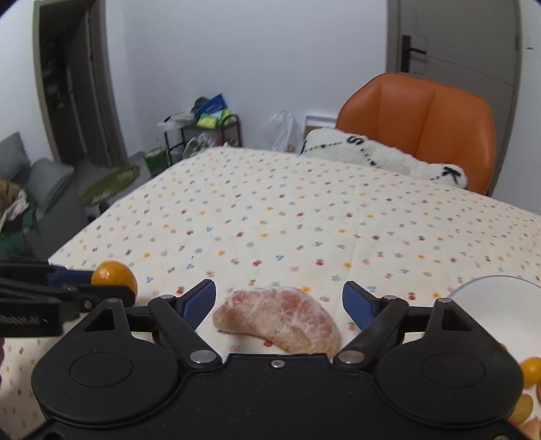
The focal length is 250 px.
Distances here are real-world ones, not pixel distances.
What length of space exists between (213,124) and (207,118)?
7.2cm

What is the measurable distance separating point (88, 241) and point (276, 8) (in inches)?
66.12

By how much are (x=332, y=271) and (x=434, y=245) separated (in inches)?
4.84

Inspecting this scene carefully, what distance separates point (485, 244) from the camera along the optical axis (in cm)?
22.5

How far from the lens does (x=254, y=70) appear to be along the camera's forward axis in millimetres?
1494

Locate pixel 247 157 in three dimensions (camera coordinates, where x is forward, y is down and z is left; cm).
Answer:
(42.5, -11.4, 5.2)

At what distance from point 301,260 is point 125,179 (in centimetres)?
235.3

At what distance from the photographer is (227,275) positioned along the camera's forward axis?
0.21 meters

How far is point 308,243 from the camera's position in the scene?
0.799 feet

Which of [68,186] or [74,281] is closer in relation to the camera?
[74,281]

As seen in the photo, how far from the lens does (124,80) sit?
188.7cm

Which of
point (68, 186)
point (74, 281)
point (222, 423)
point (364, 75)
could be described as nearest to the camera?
point (222, 423)

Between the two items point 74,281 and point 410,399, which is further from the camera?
point 74,281

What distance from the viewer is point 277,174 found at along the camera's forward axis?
364 millimetres

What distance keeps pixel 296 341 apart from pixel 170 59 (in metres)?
2.26

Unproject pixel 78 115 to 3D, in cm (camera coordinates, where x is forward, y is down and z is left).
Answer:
(213.5, -131.6, 242.0)

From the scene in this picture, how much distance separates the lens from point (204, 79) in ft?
5.44

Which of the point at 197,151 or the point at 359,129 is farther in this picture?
the point at 197,151

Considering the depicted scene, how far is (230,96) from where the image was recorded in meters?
1.68

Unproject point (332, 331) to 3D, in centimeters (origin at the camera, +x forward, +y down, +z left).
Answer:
(15.1, 7.0, -3.5)

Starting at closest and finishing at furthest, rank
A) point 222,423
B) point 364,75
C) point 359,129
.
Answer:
point 222,423, point 359,129, point 364,75

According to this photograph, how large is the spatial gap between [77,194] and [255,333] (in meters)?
1.52

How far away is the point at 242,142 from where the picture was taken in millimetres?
1862
